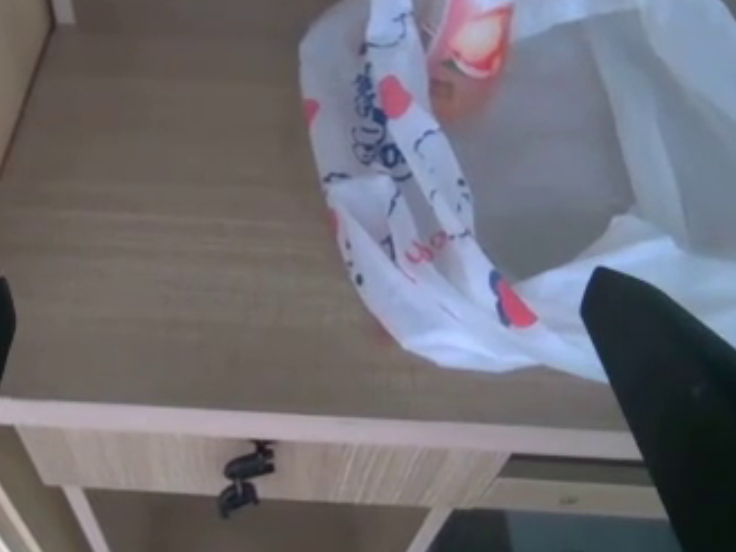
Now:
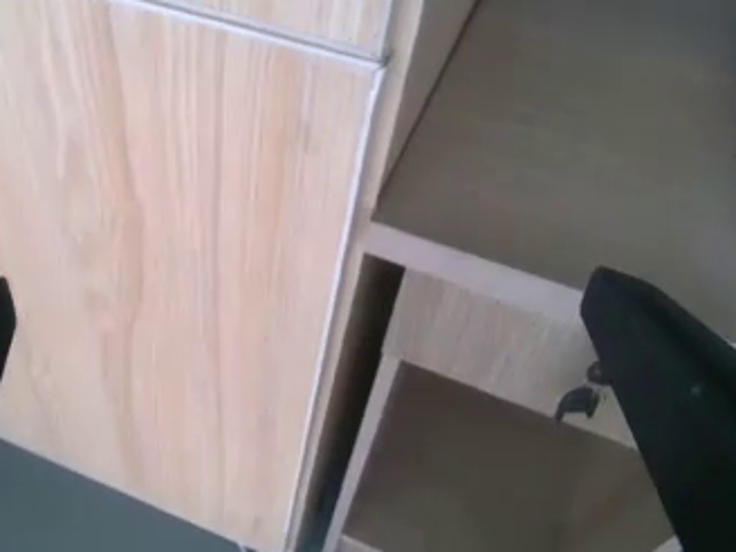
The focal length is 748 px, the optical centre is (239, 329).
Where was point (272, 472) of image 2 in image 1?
out of view
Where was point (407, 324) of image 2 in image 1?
[50, 461]
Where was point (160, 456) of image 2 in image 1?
out of view
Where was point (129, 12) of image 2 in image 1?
out of view
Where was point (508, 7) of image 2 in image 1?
[70, 66]
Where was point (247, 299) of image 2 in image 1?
out of view
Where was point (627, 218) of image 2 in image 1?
[216, 294]
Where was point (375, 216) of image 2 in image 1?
out of view
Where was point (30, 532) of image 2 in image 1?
out of view
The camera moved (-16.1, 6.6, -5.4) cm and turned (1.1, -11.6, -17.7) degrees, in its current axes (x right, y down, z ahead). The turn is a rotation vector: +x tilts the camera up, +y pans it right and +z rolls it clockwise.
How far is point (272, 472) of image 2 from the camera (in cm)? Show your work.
In image 1: out of view, so can't triangulate
Depth ≈ 74.6 cm
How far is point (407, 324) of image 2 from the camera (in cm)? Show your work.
In image 1: (50, 461)
Lens distortion: small
Corrected for the turn = (50, 461) rotated by (-1.1, 11.6, 17.7) degrees = (171, 432)
Disparity in x = 171 - 407 = -236 px
Pixels from centre = 171 - 239 = -68 px
Depth = (focal length × move right - pixels from centre × move ahead) / disparity = (748 × (-16.1) - (-68) × (-5.4)) / (-236) = (-12042.8 - 367.2) / (-236) = -12410 / (-236) = 52.6 cm
